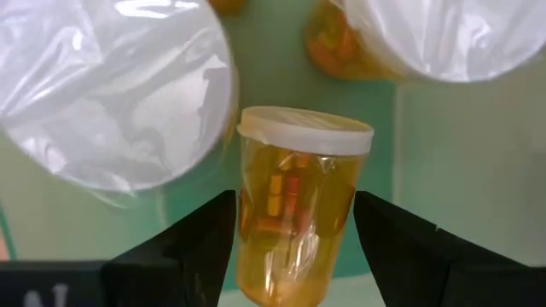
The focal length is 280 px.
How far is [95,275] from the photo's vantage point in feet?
0.107

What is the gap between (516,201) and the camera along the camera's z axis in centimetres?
13.8

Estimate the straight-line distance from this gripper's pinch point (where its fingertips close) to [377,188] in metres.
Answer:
0.046

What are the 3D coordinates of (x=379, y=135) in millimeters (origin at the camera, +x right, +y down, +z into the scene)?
(49, -9, 127)

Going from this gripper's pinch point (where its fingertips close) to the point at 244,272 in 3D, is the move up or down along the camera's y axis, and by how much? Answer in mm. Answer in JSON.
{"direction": "down", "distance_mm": 22}

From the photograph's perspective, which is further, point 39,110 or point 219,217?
point 219,217

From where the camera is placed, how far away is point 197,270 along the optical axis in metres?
0.065

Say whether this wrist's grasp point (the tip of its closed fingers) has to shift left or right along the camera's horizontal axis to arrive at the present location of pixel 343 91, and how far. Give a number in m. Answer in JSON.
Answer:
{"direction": "right", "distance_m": 0.021}

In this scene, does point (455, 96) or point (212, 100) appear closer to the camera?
point (212, 100)

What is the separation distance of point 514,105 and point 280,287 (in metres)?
0.135

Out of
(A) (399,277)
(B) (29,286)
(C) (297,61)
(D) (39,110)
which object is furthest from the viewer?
(C) (297,61)

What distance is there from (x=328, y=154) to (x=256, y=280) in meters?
0.048

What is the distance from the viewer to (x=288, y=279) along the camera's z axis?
8.8 centimetres

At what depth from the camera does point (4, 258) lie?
128mm

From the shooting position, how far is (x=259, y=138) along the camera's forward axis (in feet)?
0.272

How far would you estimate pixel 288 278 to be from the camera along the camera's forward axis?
0.290ft

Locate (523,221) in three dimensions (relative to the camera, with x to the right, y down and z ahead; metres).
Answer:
(0.129, 0.035, 0.140)

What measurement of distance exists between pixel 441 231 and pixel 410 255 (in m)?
0.011

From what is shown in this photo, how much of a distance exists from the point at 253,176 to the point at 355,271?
3.52 inches

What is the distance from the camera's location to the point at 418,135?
0.127 meters

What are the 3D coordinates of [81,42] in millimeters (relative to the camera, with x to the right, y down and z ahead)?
(-36, -21, 51)

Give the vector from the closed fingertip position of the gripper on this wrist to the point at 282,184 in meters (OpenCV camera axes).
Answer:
(-0.008, -0.009, -0.026)

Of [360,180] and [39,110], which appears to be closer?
[39,110]

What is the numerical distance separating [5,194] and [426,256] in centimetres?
16.6

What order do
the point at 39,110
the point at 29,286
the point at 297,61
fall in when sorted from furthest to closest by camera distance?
the point at 297,61 > the point at 39,110 > the point at 29,286

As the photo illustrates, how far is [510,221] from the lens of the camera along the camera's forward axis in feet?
0.459
